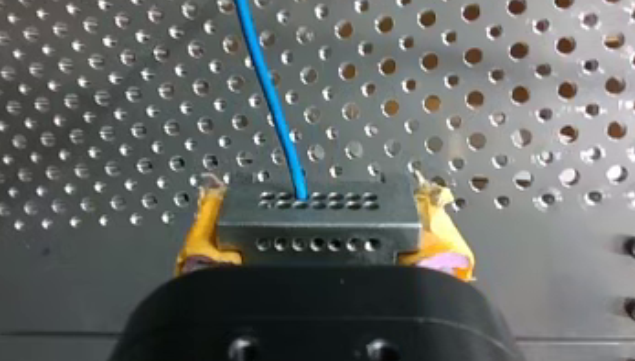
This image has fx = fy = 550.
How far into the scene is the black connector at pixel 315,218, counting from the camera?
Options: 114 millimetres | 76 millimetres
114 millimetres
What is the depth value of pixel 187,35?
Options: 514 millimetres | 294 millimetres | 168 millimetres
294 millimetres
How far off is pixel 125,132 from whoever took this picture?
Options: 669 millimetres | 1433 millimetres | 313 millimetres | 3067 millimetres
313 millimetres
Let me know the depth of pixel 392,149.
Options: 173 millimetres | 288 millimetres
288 millimetres
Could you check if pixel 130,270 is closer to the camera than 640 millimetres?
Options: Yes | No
Yes
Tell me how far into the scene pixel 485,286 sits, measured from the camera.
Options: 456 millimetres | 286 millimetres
286 millimetres
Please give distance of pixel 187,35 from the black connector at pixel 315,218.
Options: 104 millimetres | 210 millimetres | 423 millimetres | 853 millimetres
210 millimetres
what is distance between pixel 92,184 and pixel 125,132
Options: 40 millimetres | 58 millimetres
40 millimetres
